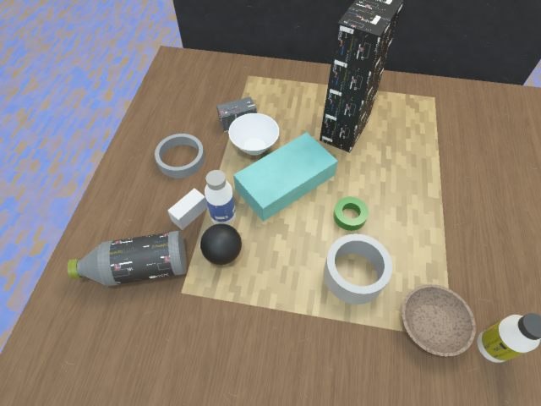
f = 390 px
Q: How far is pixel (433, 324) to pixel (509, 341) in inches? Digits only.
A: 4.2
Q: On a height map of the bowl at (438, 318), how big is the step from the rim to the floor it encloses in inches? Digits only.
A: 1.0
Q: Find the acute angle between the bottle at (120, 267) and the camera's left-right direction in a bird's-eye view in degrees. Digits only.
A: 10
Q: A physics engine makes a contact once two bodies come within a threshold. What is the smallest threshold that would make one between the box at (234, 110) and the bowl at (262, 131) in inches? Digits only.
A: 0.5
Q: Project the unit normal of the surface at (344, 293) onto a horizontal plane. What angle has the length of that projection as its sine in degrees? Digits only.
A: 89
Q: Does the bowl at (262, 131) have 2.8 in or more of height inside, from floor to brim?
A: No
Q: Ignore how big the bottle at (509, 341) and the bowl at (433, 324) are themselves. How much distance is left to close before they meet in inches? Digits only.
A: 0.6
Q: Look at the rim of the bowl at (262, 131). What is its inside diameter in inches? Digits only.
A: 3.6
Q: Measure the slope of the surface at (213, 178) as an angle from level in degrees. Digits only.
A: 0
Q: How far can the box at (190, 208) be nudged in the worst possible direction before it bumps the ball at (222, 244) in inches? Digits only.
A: 2.0
